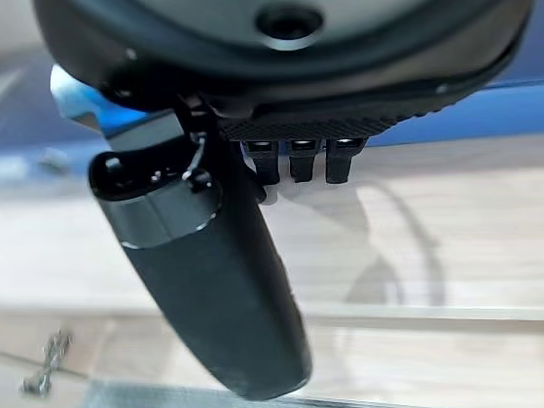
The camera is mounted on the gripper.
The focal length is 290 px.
<question>1.2 in — is pixel (x=256, y=231) closer than that to the camera?
(1) No (2) Yes</question>
<answer>(1) No</answer>
<question>If you stretched a string from pixel (x=222, y=218) straight to pixel (x=230, y=128), how long would it be, in inches?</question>
<answer>0.9 in</answer>
<question>how about pixel (x=430, y=311), is it farther than 2.4 in from the camera
(1) No (2) Yes</question>
<answer>(2) Yes</answer>
<question>I want to know how far pixel (x=230, y=128) is from the camera.
(1) 1.6 in (2) 2.9 in (3) 0.5 in (4) 0.9 in</question>
<answer>(2) 2.9 in</answer>
<question>I'd like the distance from the camera to pixel (x=222, y=218).
(1) 2.6 in (2) 4.7 in (3) 1.4 in</question>
<answer>(1) 2.6 in</answer>
<question>distance camera pixel (x=187, y=188)
(1) 1.7 in (2) 1.1 in (3) 2.5 in</question>
<answer>(3) 2.5 in</answer>
<question>I'd like to know the distance between pixel (x=242, y=278) and pixel (x=430, y=311).
(1) 0.6 in (2) 1.2 in (3) 4.6 in (4) 2.3 in</question>
<answer>(3) 4.6 in</answer>
